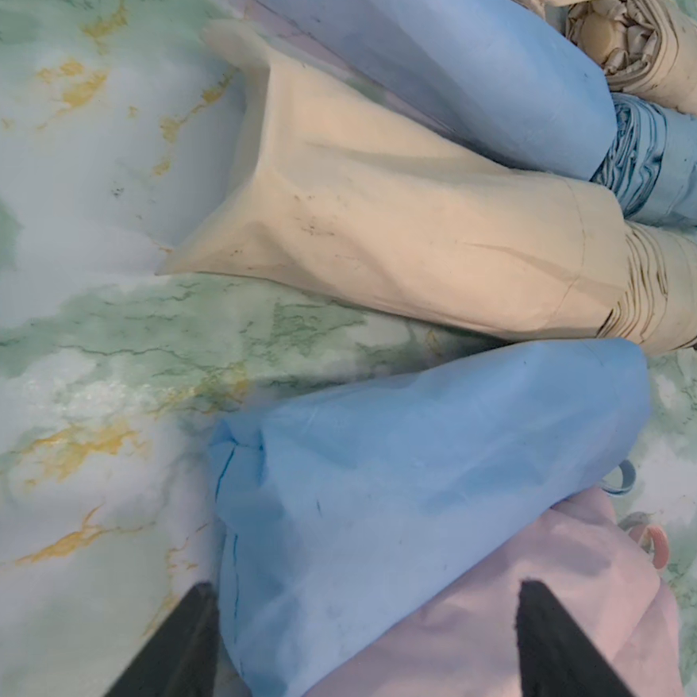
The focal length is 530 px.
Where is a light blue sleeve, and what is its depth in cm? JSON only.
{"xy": [377, 481], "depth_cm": 14.2}
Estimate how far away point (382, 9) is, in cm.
16.3
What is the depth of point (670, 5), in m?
0.26
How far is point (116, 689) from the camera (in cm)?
6.9
